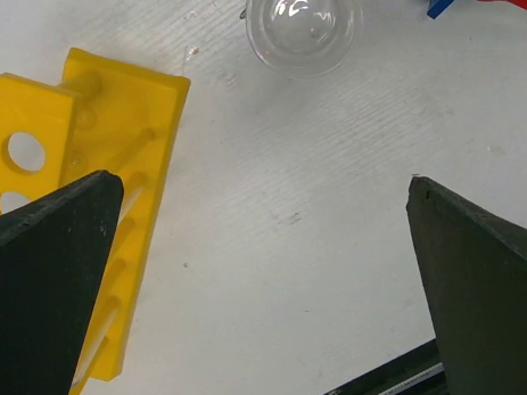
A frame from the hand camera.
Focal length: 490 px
[request] A hand reaching in from which edge of the photo is more likely to knock the yellow rack near 130,112, left or right?
[reply] Left
[request] Swinging the camera left or right would put the yellow rack near 130,112 closer to the centre of view. Which is it?
[reply] Left
